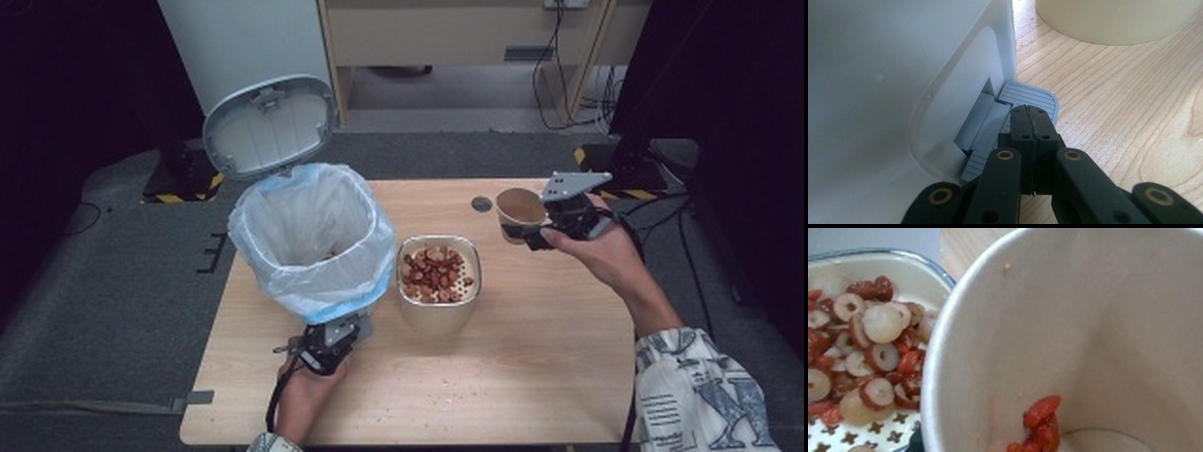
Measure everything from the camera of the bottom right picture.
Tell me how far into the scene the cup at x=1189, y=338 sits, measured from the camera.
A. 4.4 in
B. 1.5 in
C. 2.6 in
A. 4.4 in
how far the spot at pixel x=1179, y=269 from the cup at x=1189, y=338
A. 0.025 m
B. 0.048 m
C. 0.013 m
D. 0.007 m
A. 0.025 m
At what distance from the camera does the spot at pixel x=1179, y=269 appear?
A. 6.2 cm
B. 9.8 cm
B. 9.8 cm
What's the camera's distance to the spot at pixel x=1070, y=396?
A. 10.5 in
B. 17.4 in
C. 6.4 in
C. 6.4 in
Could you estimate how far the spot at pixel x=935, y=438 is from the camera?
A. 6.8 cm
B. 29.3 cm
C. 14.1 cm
A. 6.8 cm
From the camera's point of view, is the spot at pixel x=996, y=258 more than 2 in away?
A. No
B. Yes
B. Yes
